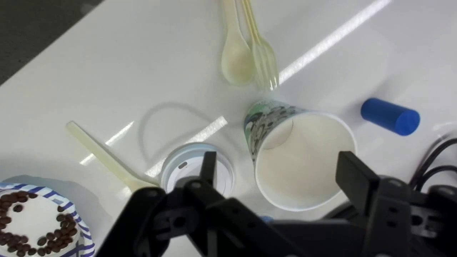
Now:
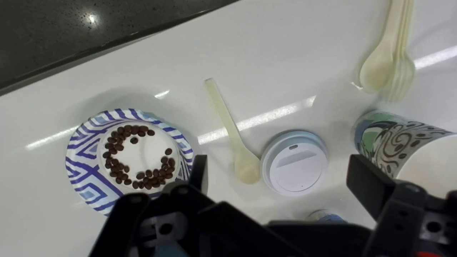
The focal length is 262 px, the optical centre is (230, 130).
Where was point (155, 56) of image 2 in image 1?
[1, 117]
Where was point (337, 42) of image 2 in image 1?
[186, 46]
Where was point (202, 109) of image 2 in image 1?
[76, 154]
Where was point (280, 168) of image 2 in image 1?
hidden
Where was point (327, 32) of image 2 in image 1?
[171, 39]
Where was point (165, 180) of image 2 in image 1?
[71, 237]
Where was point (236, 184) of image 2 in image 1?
hidden
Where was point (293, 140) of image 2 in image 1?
[181, 158]
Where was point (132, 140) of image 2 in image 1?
[14, 209]
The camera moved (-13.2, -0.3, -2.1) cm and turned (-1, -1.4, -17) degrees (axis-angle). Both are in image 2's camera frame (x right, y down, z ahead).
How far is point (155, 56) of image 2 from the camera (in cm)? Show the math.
Match in image 1: (1, 117)
Lens distortion: small
Corrected for the turn = (1, 117) rotated by (1, 1.4, 17) degrees = (25, 48)
Parallax in x = 25 - 155 = -130 px
Pixels from centre = 25 - 230 = -205 px
Depth = (focal length * move right - pixels from centre * move ahead) / parallax = (262 * (-13.2) - (-205) * (-2.1)) / (-130) = (-3458.4 - 430.5) / (-130) = -3888.9 / (-130) = 29.9 cm
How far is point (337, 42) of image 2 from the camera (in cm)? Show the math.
Match in image 1: (186, 46)
Lens distortion: small
Corrected for the turn = (186, 46) rotated by (1, 1.4, 17) degrees = (219, 33)
Parallax in x = 219 - 337 = -118 px
Pixels from centre = 219 - 230 = -11 px
Depth = (focal length * move right - pixels from centre * move ahead) / parallax = (262 * (-13.2) - (-11) * (-2.1)) / (-118) = (-3458.4 - 23.1) / (-118) = -3481.5 / (-118) = 29.5 cm
